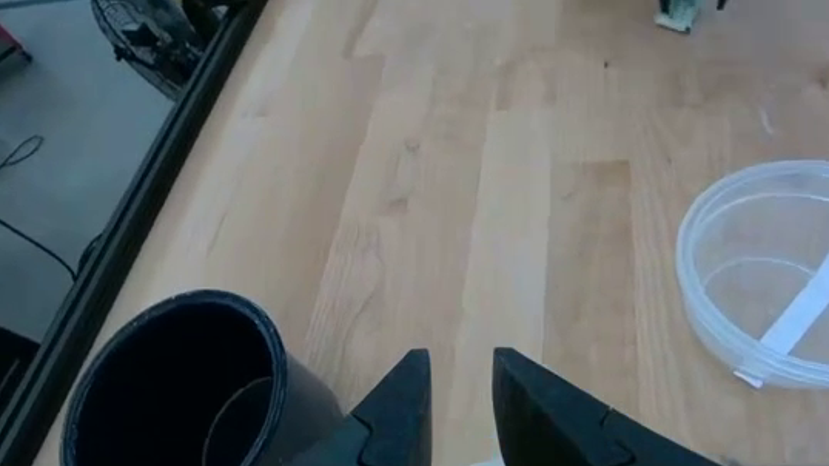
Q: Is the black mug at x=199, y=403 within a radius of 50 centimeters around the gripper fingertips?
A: Yes.
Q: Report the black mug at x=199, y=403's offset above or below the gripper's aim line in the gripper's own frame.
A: Down 10.2 centimeters.
